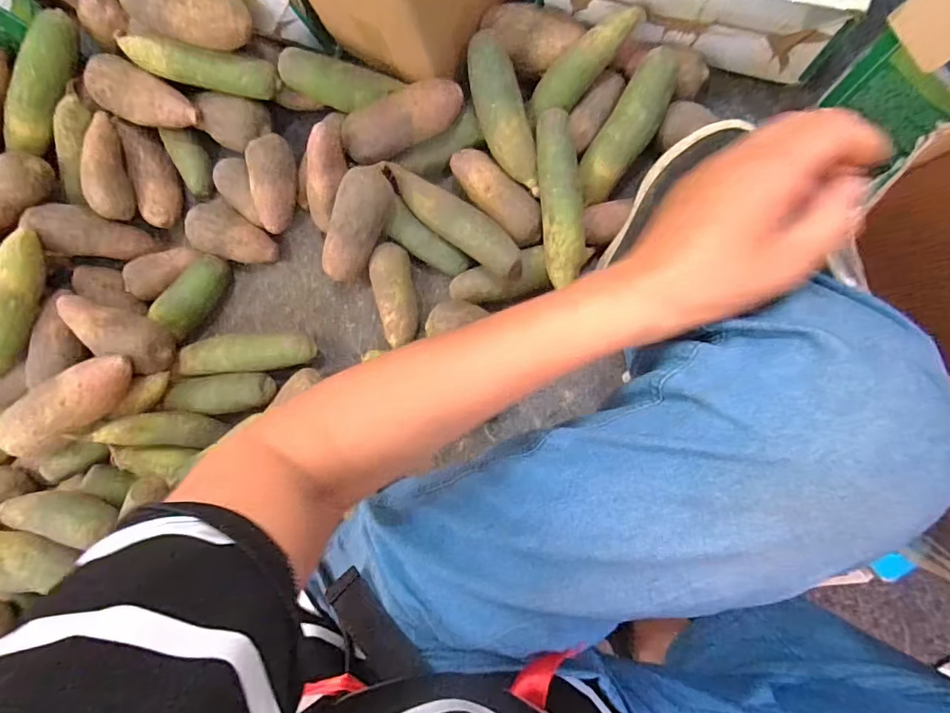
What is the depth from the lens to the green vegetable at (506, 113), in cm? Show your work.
Opposite edges: (488, 30), (536, 196)
Physical size parallel to the image plane ~ 21.3 cm
Size in the image = sqrt((536 - 488)**2 + (196 - 30)**2) = 173 px
Focal length ~ 490 px
Depth = focal length * physical size / size in the image = 490 * 21.3 / 173 = 60.3 cm
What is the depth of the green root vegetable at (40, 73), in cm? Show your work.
Opposite edges: (62, 11), (14, 152)
Physical size parallel to the image plane ~ 20.0 cm
Size in the image = sqrt((62 - 14)**2 + (152 - 11)**2) = 149 px
Depth = focal length * physical size / size in the image = 490 * 20.0 / 149 = 65.8 cm
